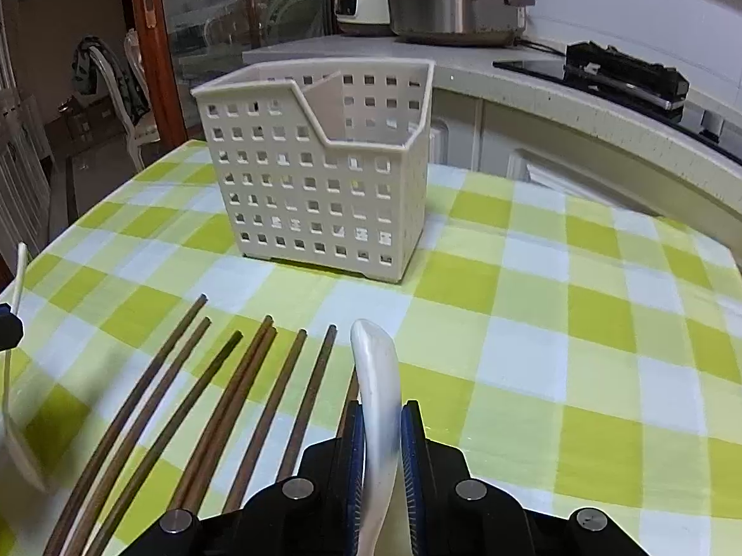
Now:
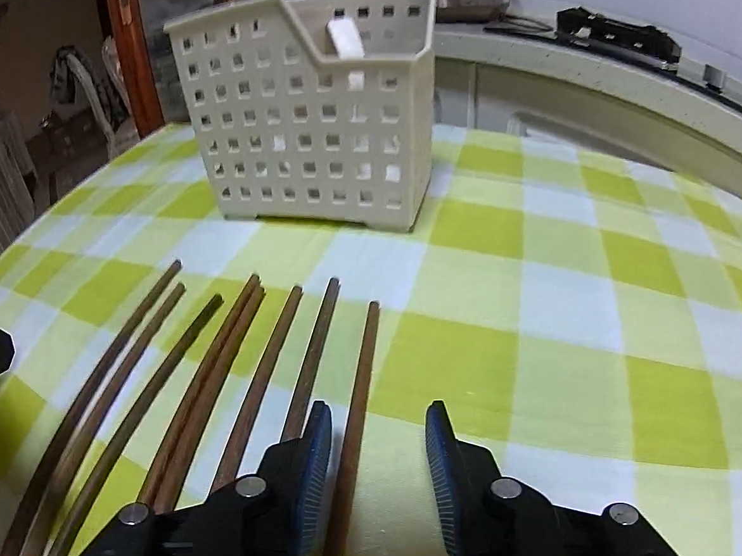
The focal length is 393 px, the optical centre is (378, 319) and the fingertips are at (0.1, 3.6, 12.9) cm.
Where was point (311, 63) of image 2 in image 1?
[319, 143]
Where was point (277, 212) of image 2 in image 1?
[289, 257]
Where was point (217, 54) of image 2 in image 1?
[239, 124]
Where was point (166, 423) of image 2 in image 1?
[198, 436]
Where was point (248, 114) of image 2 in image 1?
[265, 177]
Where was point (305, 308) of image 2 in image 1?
[308, 349]
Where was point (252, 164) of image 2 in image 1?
[268, 217]
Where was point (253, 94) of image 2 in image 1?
[270, 162]
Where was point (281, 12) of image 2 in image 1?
[294, 97]
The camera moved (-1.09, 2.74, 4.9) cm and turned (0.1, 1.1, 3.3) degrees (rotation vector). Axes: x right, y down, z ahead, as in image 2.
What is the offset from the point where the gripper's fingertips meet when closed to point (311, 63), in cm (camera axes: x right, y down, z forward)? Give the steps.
Match in image 1: (319, 143)
Lens distortion: too large to triangulate
Estimated depth ≈ 16.7 cm
Right of the camera ≈ -3.4 cm
Down from the camera ≈ -13.1 cm
Offset = (right, down, depth) − fingertips = (-3.4, -13.1, 16.7) − (0.1, 3.6, 12.9) = (-3.5, -16.7, 3.8) cm
Between the fingers? no
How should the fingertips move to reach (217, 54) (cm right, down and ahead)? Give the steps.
Match in image 1: (239, 124)
Lens distortion: too large to triangulate
Estimated depth ≈ 17.0 cm
Right of the camera ≈ -9.1 cm
Down from the camera ≈ -15.0 cm
Offset = (right, down, depth) − fingertips = (-9.1, -15.0, 17.0) − (0.1, 3.6, 12.9) = (-9.2, -18.6, 4.1) cm
Between the fingers? no
